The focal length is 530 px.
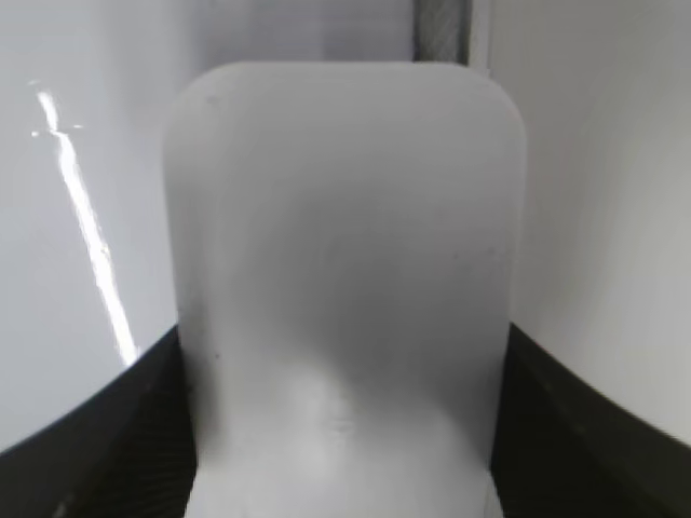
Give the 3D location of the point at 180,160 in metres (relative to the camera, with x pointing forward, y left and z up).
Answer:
(0.089, 0.028, 0.013)

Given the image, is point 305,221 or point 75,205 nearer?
point 305,221

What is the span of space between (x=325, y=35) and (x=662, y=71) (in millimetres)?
91

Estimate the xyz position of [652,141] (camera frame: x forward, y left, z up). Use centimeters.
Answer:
(15.1, -8.6, 2.8)

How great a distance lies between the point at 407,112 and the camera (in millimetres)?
88

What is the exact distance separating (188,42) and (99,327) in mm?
103

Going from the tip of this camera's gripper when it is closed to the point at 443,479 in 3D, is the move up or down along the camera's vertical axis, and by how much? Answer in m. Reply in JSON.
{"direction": "down", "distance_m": 0.024}

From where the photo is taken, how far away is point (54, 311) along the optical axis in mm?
185

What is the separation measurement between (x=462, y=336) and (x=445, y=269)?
1.4cm

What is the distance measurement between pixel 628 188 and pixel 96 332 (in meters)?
0.180

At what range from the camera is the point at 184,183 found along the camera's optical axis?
9.0 cm

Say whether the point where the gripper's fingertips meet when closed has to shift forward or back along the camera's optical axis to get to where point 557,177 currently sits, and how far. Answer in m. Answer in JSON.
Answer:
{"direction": "forward", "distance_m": 0.036}

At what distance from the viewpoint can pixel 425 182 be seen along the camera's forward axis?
0.091 m

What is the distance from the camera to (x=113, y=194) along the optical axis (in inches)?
6.47

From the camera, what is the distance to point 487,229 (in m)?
0.094

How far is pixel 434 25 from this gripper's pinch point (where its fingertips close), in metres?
0.087

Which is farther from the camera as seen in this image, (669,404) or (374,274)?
(669,404)

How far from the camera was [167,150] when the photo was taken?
9.0 cm

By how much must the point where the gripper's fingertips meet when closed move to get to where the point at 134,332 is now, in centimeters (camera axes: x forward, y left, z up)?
(6.5, 7.3, -0.7)

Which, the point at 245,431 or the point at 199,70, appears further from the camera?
the point at 199,70

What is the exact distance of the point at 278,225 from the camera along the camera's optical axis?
0.092 meters

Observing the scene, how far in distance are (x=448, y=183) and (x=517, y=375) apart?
0.035 metres

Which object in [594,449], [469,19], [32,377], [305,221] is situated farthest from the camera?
[32,377]

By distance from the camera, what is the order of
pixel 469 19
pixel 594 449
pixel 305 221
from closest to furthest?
pixel 594 449, pixel 305 221, pixel 469 19

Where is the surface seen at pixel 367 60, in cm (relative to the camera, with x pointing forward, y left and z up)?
(14.4, -0.5, 4.8)

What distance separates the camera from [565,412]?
78 mm

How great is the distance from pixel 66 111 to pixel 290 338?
0.349 feet
